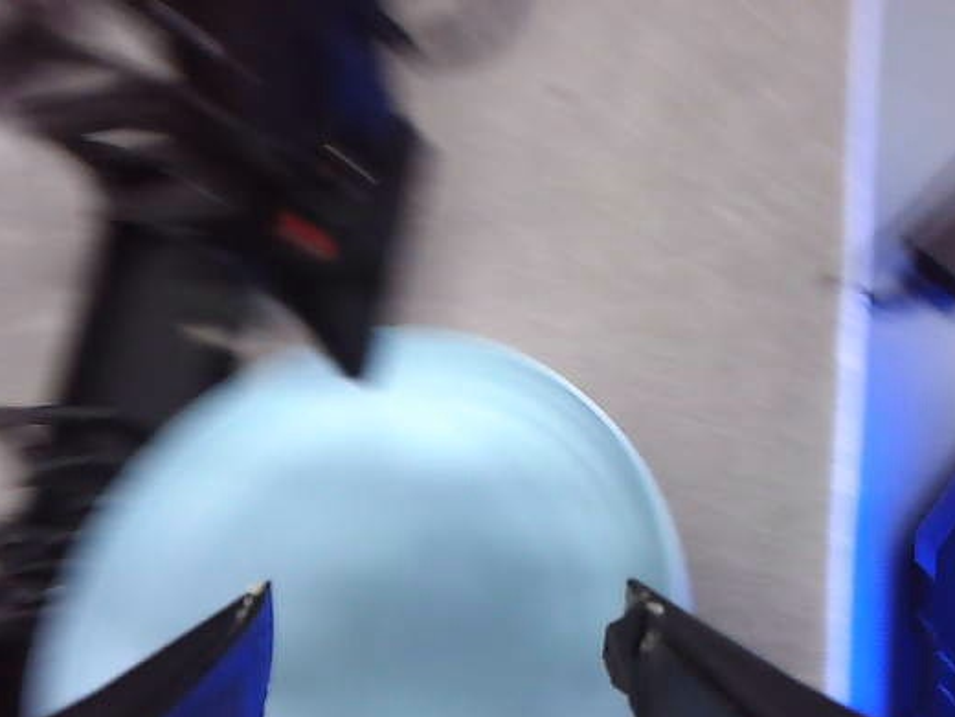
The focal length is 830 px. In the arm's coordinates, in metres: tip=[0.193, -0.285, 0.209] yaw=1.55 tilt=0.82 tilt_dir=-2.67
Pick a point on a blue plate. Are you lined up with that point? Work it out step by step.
Blue plate: pixel (447, 515)
Going straight down, the gripper lands at: (700, 678)
Offset right in the picture: about -0.062 m
Offset up in the picture: about 0.051 m
Picture right, in the arm's axes = (cos(yaw), sin(yaw)) = (cos(1.55), sin(1.55)) = (0.021, 1.000)
Picture up, in the arm's axes = (-sin(yaw), cos(yaw)) = (-1.000, 0.021)
Move = offset right * picture right + offset up * picture up = -0.062 * (0.021, 1.000) + 0.051 * (-1.000, 0.021) = (-0.052, -0.061) m
Target = tip + move = (0.193, -0.285) + (-0.052, -0.061) = (0.141, -0.346) m
Distance to move = sqrt((-0.052)^2 + (-0.061)^2) = 0.080 m
Lined up (within 0.02 m)? 0.080 >= 0.02, so no
